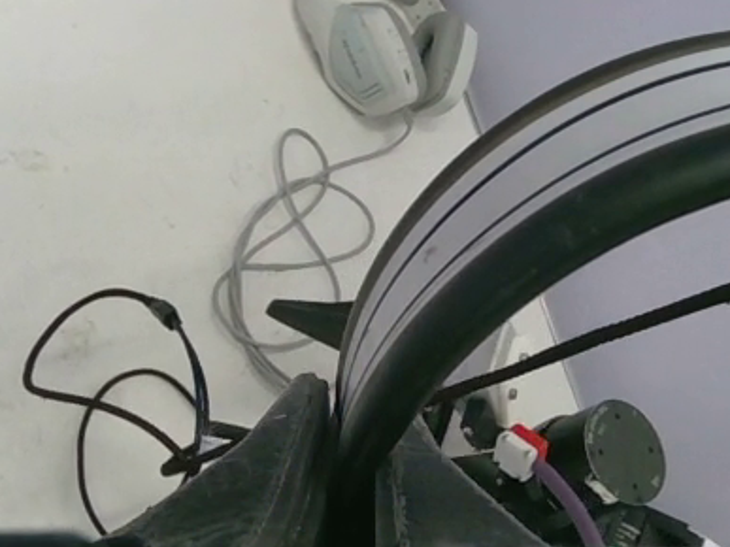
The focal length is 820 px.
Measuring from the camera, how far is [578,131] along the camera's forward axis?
0.327 feet

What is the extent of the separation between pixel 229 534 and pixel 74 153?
2.055 feet

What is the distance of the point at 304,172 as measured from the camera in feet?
2.567

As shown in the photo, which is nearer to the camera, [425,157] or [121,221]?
[121,221]

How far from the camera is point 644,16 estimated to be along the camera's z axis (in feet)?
2.781

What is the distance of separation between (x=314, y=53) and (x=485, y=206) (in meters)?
0.770

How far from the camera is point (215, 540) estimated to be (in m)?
0.075

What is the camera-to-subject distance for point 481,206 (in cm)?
10.3

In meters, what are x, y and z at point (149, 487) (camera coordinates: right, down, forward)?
(-0.159, 0.159, 0.603)

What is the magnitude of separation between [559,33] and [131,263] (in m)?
0.556

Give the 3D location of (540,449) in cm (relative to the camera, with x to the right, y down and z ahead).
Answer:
(9.3, 9.3, 42.5)

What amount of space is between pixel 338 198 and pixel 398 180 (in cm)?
8.8

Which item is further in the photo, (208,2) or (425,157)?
(425,157)

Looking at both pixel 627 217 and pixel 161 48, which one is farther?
pixel 161 48

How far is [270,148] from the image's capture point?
0.768 metres

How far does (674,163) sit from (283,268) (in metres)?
0.657

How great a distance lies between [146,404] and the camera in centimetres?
62.2

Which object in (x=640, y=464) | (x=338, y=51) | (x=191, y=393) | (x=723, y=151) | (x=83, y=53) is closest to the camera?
(x=723, y=151)

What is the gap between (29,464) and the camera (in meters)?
0.560

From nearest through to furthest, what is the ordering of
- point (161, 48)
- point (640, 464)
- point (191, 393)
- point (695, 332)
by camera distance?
point (640, 464) → point (191, 393) → point (161, 48) → point (695, 332)

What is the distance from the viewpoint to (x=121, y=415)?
60.6 cm

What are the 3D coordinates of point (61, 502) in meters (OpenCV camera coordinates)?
(-0.210, 0.159, 0.564)
